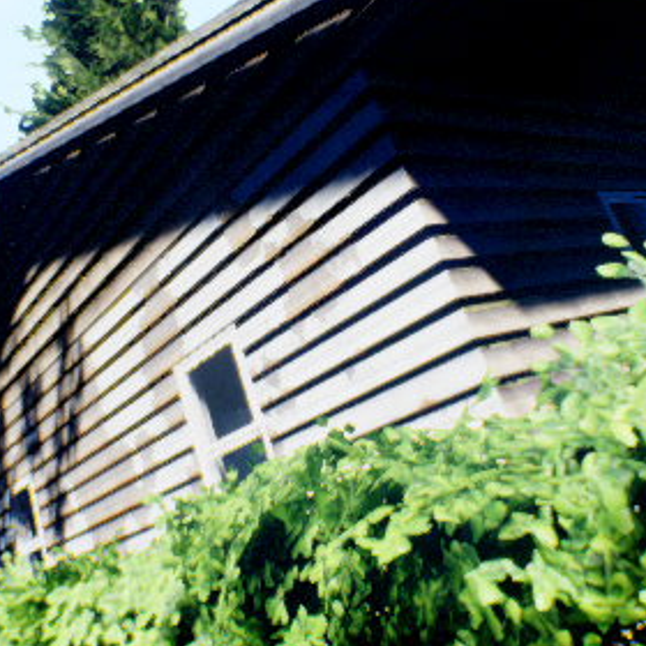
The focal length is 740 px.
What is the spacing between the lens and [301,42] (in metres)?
4.81

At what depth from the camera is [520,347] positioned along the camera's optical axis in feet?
14.1

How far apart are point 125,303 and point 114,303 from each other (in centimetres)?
25

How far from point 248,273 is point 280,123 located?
3.83 ft

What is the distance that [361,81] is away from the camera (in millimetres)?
4451

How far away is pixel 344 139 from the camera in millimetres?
4617

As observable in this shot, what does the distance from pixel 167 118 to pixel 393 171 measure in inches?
106

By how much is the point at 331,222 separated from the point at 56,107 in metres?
16.3

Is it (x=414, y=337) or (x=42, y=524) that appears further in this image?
(x=42, y=524)

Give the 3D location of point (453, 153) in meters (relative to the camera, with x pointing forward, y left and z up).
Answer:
(4.67, -0.83, 1.12)

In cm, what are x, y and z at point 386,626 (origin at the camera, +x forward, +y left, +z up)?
(242, -19, -90)

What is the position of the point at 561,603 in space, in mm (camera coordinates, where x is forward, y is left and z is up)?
(1777, -529, -608)

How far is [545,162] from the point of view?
211 inches

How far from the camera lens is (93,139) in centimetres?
712

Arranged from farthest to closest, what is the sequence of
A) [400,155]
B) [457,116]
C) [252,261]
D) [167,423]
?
[167,423], [252,261], [457,116], [400,155]

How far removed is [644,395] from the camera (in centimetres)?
150

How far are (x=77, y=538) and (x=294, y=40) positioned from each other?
20.1 feet

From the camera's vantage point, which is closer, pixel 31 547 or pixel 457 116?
pixel 457 116

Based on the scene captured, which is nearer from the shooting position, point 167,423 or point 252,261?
point 252,261

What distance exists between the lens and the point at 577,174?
5589mm

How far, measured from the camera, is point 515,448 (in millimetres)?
2201

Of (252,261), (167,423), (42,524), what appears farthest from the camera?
(42,524)

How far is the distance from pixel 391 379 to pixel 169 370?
8.77ft
